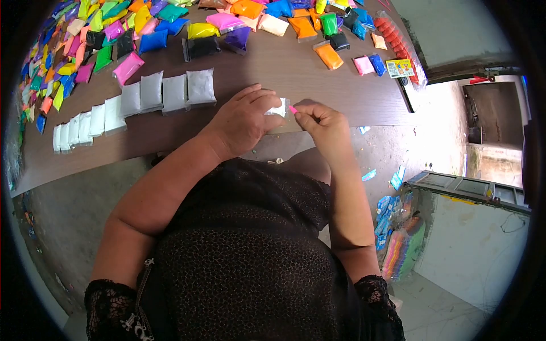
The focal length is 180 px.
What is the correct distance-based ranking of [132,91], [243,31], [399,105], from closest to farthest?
1. [132,91]
2. [243,31]
3. [399,105]

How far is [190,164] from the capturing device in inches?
9.19

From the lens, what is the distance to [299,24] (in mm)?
284

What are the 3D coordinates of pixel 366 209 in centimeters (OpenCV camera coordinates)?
(17.9, 8.3, 28.5)

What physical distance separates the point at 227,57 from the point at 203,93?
0.090 meters

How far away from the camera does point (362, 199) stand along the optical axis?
0.284m

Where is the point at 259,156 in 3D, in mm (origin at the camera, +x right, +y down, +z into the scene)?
(-60, -47, 978)

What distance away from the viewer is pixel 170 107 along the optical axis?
252 millimetres

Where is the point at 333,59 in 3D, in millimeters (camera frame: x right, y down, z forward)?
(138, -233, 317)

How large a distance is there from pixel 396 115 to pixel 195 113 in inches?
20.99

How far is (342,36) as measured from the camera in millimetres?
313

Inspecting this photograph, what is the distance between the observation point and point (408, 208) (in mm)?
1263

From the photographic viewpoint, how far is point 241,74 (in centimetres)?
28.9

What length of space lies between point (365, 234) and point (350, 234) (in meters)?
0.032

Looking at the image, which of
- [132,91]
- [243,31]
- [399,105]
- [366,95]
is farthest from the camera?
[399,105]

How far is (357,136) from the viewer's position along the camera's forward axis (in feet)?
3.738

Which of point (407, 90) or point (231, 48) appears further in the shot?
point (407, 90)

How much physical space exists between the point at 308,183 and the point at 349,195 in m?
0.196

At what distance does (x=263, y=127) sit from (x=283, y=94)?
0.102 m

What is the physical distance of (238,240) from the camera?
194mm

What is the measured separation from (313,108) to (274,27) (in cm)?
19.3

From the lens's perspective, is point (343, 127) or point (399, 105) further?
point (399, 105)
